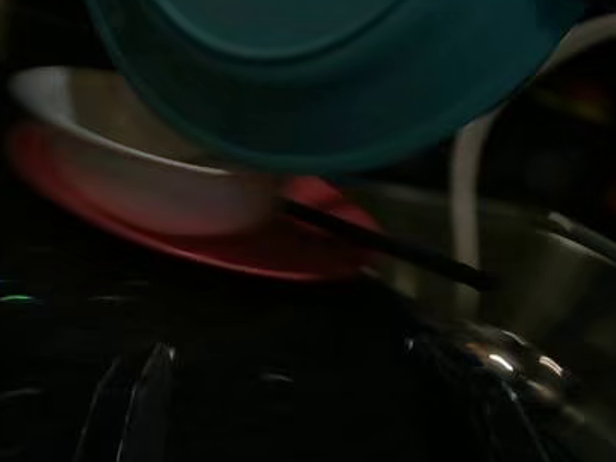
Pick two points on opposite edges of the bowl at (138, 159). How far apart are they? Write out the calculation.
True span ~ 14.0 cm
Opposite edges: (14, 79), (246, 230)
Span in pixels = sqrt((246 - 14)**2 + (230 - 79)**2) = 277 px
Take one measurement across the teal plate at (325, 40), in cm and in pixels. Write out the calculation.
True span ~ 16.5 cm
Opposite edges: (105, 40), (559, 40)
Span in pixels = 559 - 105 = 454 px
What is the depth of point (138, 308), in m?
0.252
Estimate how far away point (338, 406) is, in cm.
23.7
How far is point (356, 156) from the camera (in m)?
0.215
